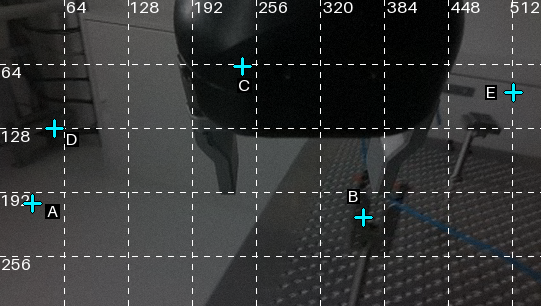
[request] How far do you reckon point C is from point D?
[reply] Best guess: 2.21 metres.
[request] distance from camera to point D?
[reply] 1.99 metres, roughly.
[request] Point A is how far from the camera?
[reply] It's roughly 1.62 metres from the lens.
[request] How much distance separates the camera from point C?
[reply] Roughly 0.08 metres from the viewpoint.
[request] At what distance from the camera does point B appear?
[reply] That's 0.29 metres.
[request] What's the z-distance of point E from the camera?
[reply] Roughly 1.12 metres from the viewpoint.
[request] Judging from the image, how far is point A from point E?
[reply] I'd say 1.80 metres.
